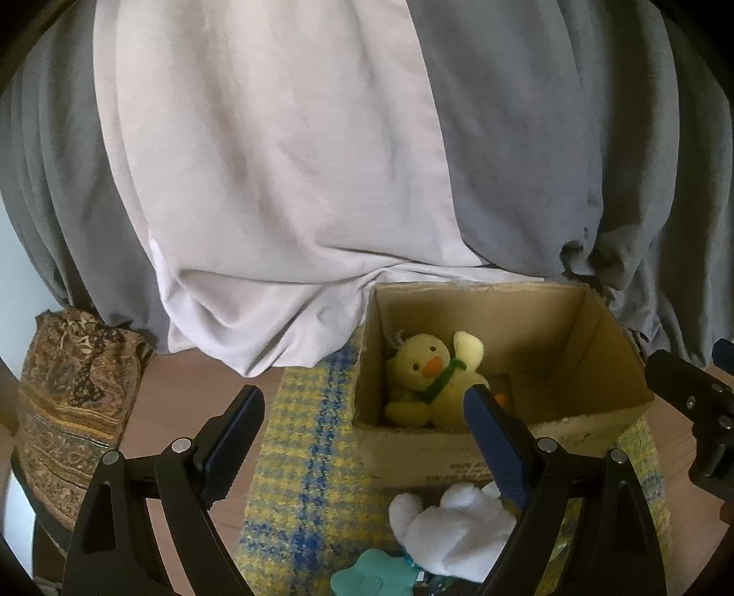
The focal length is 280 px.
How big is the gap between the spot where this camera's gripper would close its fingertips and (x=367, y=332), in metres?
0.091

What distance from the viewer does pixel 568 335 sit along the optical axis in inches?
10.39

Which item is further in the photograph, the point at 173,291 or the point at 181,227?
the point at 173,291

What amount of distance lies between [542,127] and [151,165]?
15.82 inches

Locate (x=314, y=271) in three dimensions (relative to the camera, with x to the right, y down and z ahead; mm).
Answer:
(-65, -53, 366)

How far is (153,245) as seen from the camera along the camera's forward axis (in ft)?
0.853

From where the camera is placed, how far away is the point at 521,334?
0.896 feet

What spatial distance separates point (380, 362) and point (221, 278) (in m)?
0.218

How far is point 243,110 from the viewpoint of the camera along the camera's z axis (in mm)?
227

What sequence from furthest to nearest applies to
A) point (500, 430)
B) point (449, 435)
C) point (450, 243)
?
point (450, 243)
point (449, 435)
point (500, 430)

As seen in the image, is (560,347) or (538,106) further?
(560,347)

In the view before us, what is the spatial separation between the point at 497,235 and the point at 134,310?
72.0 cm

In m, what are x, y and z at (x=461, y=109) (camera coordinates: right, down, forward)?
(0.114, -0.237, 0.256)

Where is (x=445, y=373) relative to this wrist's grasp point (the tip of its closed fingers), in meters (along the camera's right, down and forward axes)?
(0.077, 0.024, 0.123)

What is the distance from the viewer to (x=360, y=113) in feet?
0.744

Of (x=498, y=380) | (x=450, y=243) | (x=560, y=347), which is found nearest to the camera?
(x=560, y=347)

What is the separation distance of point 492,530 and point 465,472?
0.060 meters

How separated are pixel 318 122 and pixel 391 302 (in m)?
0.197

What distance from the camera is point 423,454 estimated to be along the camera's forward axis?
0.164m

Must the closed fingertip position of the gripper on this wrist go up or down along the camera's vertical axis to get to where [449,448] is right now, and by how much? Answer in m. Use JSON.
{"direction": "down", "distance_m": 0.050}

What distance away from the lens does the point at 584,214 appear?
0.896 ft

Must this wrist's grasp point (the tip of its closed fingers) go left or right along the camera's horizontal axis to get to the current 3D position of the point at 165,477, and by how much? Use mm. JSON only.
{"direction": "left", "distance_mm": 51}

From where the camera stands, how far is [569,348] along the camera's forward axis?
263 millimetres

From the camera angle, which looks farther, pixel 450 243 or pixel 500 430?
pixel 450 243

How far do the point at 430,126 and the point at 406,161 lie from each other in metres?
0.063

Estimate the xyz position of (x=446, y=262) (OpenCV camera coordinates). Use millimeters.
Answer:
(124, -72, 408)

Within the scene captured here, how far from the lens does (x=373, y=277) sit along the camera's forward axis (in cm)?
41.9
